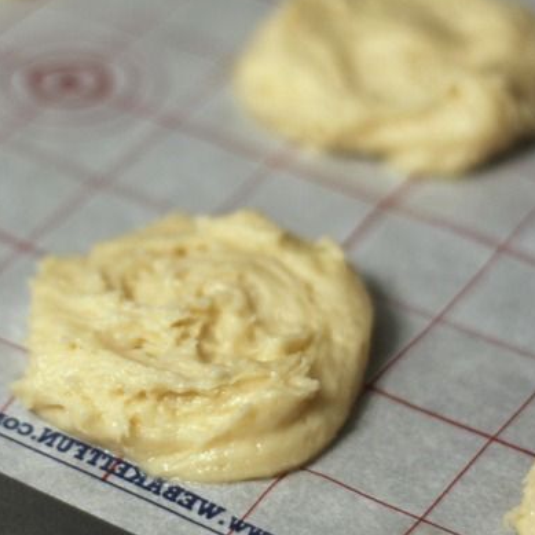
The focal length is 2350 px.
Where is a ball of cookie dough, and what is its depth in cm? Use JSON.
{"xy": [200, 347], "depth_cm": 40.2}
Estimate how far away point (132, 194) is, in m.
0.450
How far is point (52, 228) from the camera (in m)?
0.441
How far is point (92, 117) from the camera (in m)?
0.470
